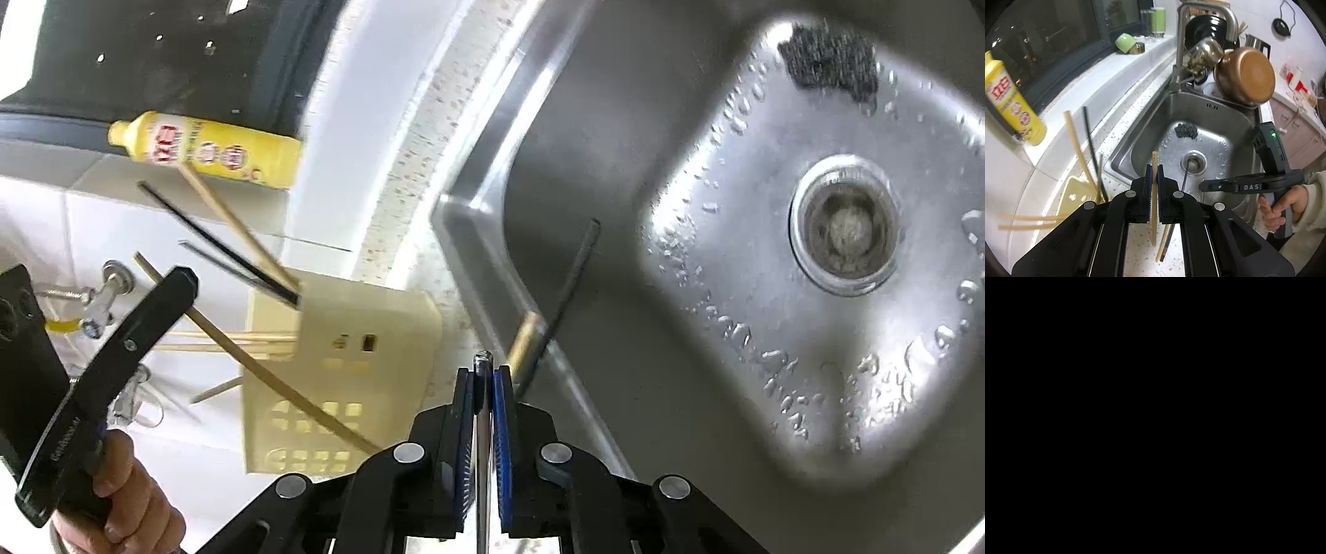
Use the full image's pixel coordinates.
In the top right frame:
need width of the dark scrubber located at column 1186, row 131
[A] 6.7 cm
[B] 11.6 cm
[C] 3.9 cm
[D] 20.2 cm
A
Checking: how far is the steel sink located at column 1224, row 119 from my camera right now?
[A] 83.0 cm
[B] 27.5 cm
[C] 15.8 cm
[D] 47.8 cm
D
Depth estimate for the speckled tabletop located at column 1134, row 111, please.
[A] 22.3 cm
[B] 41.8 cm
B
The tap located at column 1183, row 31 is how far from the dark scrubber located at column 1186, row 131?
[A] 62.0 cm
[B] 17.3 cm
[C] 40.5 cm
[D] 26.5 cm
C
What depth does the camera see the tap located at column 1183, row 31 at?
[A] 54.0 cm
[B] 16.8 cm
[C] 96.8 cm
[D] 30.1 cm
D
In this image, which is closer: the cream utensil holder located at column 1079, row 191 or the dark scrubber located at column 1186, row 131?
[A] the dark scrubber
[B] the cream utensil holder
B
